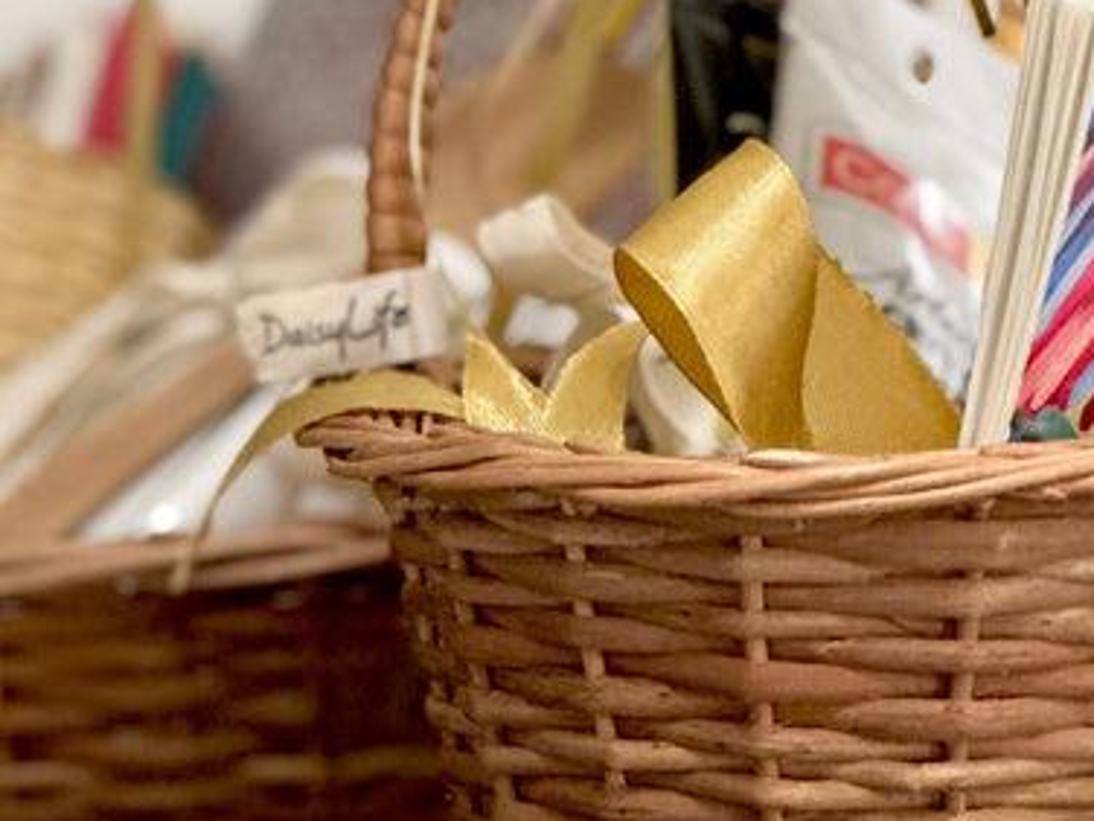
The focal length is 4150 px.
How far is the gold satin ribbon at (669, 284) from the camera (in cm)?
85.9
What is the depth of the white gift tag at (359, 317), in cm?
89.8
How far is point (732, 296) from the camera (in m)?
0.842
